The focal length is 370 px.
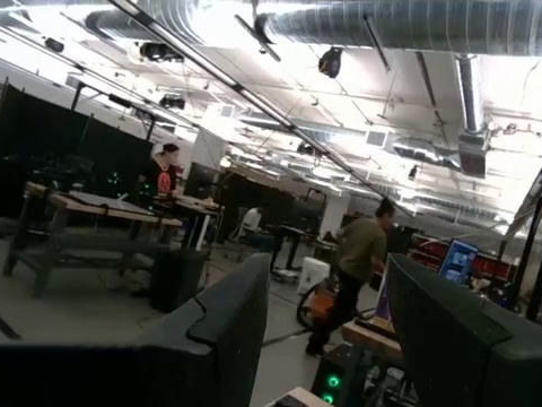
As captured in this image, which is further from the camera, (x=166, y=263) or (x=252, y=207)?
(x=252, y=207)

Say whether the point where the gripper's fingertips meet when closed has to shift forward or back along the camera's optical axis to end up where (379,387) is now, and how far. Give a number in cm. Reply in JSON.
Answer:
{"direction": "forward", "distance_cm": 241.4}

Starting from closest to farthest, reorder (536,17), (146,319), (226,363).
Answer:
(226,363) → (536,17) → (146,319)

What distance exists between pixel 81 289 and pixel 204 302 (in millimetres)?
4047

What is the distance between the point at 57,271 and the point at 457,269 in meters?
3.87

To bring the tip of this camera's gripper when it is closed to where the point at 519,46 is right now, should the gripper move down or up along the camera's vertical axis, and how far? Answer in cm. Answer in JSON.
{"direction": "up", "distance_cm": 99.5}

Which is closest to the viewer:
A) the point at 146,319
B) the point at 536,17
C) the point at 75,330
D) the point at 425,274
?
the point at 425,274

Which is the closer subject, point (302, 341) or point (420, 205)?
point (302, 341)

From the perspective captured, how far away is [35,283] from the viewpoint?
343.0 cm

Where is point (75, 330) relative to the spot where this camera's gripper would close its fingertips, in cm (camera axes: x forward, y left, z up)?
(271.1, 147.5, -92.9)

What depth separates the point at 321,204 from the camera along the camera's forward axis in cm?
605.8

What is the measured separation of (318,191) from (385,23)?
12.342 feet

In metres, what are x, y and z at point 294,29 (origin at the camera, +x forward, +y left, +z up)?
(2.937, -0.190, 1.396)

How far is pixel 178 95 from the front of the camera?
5.81 metres

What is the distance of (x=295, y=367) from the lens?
3.20 meters

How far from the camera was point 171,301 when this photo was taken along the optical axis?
371.1cm

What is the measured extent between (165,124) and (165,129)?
2.77 inches

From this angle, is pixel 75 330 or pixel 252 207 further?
pixel 252 207

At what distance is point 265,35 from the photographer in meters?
3.21

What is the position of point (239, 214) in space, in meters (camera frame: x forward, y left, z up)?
(5.951, 0.488, -0.172)

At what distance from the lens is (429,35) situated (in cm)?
234.9

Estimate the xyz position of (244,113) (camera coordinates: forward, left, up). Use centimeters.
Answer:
(599.7, 42.0, 145.7)

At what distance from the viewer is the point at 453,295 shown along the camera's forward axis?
73mm

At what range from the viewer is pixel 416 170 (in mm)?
5648

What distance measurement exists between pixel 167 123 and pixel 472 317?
593.3cm

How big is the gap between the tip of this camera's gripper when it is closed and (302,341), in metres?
4.02

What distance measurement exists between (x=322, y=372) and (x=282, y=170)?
4158 mm
